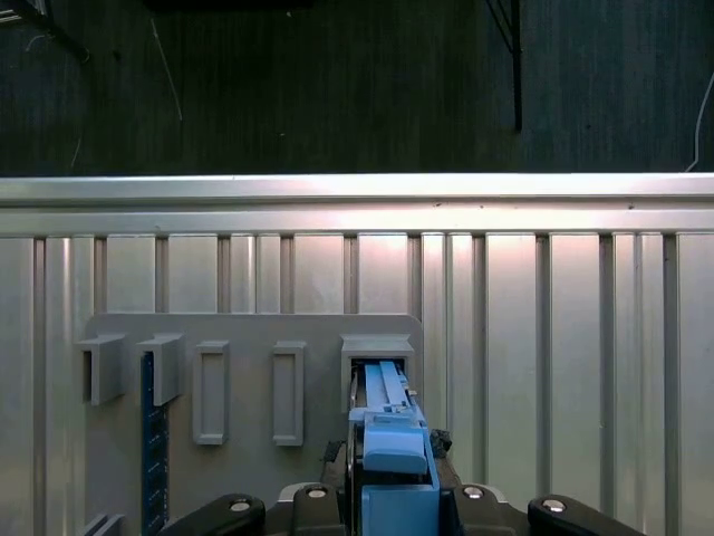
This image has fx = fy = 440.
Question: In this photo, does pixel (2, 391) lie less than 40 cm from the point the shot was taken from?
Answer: yes

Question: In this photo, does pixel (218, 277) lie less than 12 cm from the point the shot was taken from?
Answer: no

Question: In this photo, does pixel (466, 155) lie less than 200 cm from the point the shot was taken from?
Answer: yes

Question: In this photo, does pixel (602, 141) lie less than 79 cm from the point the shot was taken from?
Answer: no

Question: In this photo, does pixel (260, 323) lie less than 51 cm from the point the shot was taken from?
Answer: yes

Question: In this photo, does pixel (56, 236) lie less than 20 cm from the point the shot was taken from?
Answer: no

